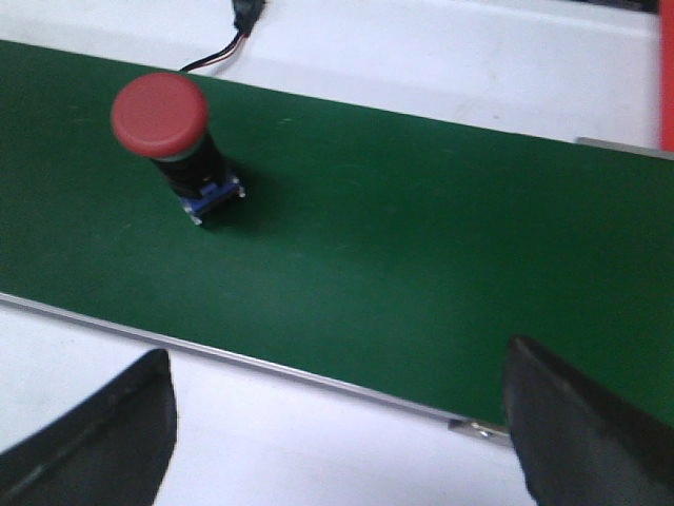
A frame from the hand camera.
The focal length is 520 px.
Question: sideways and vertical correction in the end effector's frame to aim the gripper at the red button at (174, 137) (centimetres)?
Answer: left 6.2 centimetres, up 3.9 centimetres

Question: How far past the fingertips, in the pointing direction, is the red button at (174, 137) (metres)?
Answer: 0.093 metres

